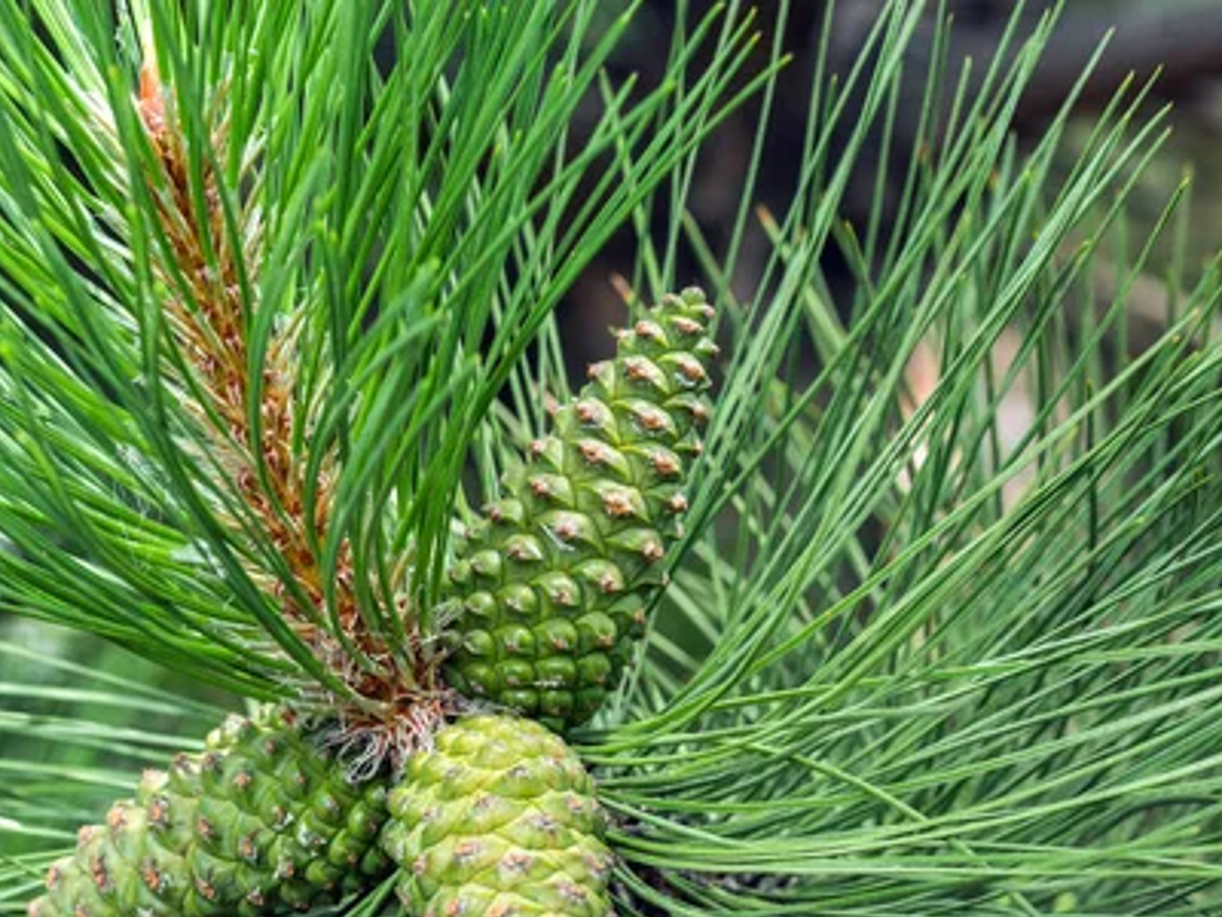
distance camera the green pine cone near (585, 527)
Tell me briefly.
Maybe 42.7 centimetres.
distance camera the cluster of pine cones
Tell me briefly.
Maybe 41.4 centimetres.
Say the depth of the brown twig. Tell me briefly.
43.5 centimetres.
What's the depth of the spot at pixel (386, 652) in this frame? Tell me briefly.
44.3 centimetres.
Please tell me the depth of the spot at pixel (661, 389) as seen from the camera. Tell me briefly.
Somewhere near 43.0 centimetres.
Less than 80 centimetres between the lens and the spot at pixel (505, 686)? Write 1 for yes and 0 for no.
1
